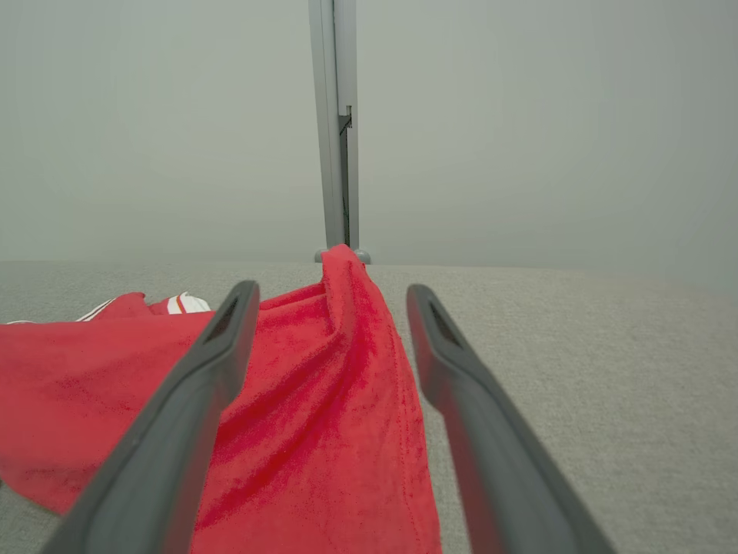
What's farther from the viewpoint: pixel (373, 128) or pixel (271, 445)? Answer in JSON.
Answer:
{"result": "pixel (373, 128)"}
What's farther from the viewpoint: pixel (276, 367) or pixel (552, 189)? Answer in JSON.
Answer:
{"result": "pixel (552, 189)"}
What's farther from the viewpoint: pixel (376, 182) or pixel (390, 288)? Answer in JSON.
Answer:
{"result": "pixel (376, 182)"}
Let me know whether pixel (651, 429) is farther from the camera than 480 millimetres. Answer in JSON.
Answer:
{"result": false}
